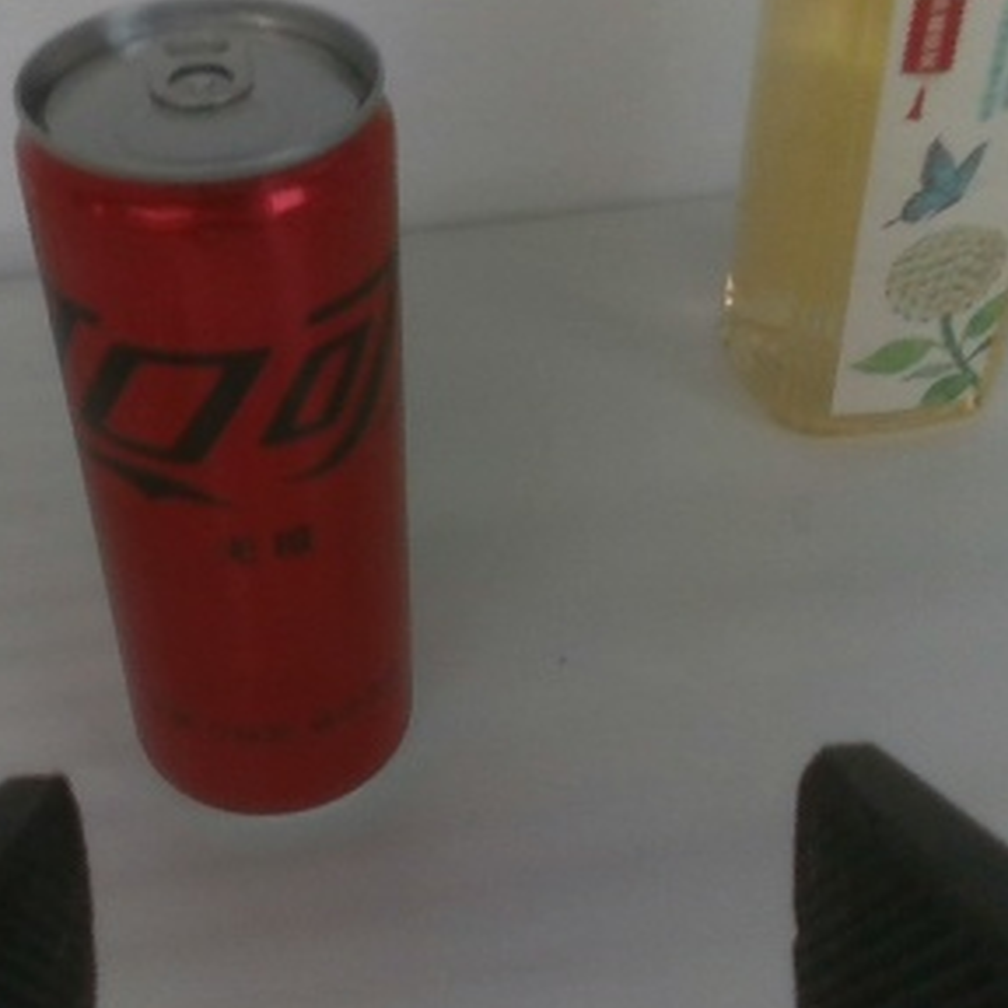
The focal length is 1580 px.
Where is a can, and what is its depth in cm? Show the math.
Position in the image: (225, 446)
Edges: (72, 415), (400, 396)
Apparent size = √((400 - 72)² + (415 - 396)²) = 329 px
Physical size ≈ 5.1 cm
Depth = focal length · physical size / apparent size = 1580 · 5.1 / 329 = 24.5 cm
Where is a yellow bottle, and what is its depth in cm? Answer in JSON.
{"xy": [925, 141], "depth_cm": 32.9}
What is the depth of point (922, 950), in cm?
9.4
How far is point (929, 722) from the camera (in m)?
0.32
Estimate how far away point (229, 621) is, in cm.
26.0
